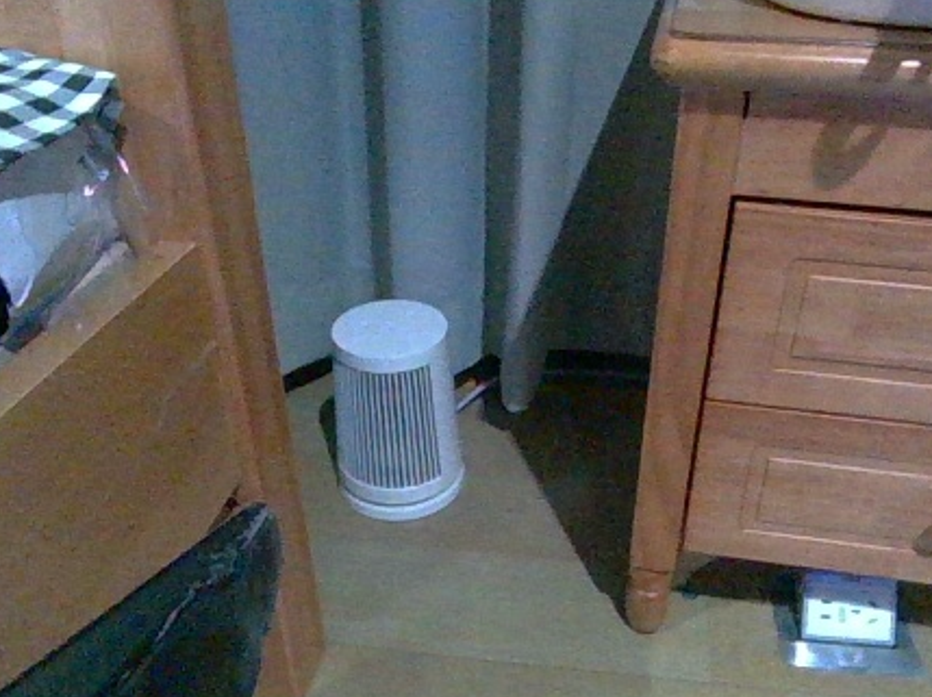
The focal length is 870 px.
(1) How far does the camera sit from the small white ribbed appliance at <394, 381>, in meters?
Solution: Approximately 0.817 m
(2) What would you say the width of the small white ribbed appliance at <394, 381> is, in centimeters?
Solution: Approximately 11.3 cm
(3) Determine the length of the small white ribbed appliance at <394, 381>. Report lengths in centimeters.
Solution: Approximately 22.4 cm
